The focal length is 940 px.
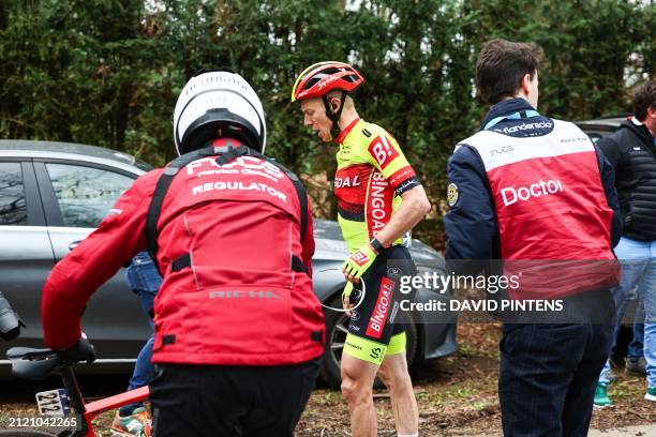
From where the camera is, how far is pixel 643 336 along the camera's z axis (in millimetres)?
6746

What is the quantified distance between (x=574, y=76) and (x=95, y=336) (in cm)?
578

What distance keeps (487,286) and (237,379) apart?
4.19ft

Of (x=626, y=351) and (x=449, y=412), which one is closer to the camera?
(x=449, y=412)

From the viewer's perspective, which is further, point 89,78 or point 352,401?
point 89,78

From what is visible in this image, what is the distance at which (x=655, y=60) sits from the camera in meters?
9.59

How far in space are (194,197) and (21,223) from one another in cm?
372

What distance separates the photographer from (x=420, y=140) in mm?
9109

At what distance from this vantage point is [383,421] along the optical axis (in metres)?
5.77

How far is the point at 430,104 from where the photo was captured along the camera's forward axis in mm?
9078

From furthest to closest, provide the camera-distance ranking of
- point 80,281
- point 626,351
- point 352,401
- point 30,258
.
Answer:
point 626,351, point 30,258, point 352,401, point 80,281

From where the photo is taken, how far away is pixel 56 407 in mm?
3262

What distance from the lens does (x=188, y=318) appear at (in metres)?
2.39

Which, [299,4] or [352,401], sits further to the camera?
[299,4]

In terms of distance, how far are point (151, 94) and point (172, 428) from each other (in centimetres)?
618

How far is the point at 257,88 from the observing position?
8.33m

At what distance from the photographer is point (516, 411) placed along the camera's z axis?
3178 mm

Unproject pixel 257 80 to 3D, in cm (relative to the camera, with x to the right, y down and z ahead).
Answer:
(-61, -121, 826)

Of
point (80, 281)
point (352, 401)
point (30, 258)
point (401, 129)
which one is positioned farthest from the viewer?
point (401, 129)

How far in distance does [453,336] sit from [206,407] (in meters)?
4.49

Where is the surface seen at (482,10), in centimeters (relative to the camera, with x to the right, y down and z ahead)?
(149, -201, 909)

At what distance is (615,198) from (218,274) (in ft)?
5.56

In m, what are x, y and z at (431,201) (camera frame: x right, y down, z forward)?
(1.02, -0.16, 9.33)
